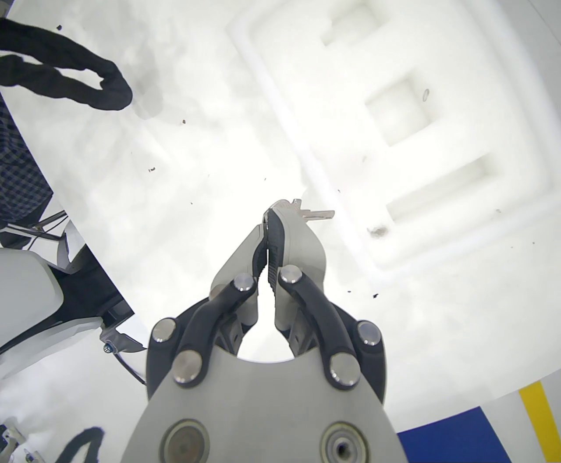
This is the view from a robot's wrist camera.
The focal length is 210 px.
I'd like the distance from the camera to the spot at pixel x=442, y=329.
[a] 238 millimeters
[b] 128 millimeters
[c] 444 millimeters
[a]
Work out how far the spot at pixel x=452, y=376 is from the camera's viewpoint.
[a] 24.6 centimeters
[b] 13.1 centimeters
[a]
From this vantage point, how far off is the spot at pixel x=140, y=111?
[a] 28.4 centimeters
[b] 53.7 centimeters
[a]
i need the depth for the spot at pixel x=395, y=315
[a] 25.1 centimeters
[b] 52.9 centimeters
[a]
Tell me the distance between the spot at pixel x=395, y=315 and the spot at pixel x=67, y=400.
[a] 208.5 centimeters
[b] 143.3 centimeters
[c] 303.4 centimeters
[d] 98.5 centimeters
[c]
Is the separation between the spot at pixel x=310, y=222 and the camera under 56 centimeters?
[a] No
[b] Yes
[b]
